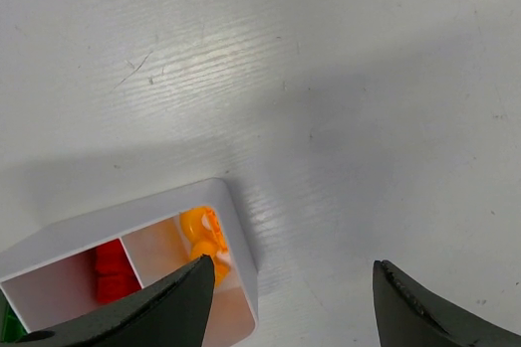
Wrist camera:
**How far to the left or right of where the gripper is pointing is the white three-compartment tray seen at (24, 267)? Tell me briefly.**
Close to 13.0 cm left.

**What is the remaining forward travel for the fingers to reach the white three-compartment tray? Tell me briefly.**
Around 1.7 cm forward.

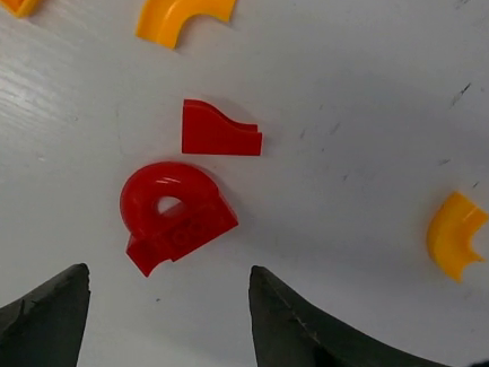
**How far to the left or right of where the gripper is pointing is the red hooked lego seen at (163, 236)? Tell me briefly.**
Close to 0.4 cm left.

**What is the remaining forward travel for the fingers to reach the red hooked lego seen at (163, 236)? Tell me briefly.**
Around 3.6 cm forward.

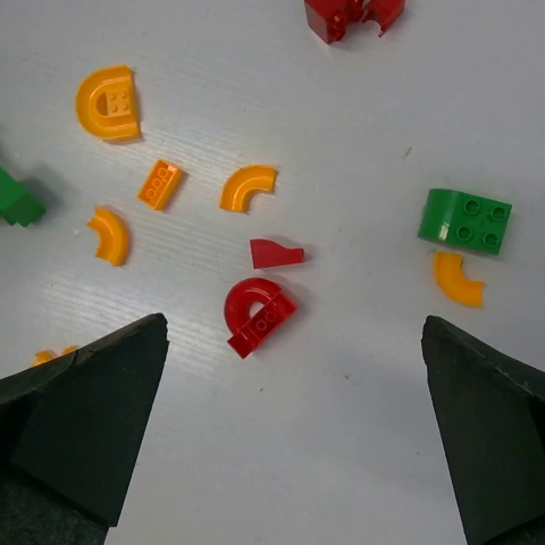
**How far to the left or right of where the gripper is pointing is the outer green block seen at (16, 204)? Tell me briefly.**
Close to 18.4 cm left.

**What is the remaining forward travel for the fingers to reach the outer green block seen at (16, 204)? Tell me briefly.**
Around 13.1 cm forward.

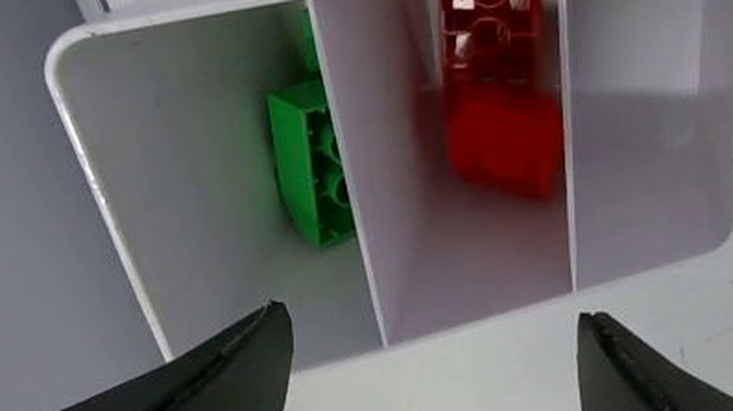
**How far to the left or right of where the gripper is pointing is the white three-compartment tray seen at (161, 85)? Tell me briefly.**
Close to 6.7 cm left.

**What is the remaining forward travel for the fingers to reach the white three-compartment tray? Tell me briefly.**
Around 5.6 cm forward.

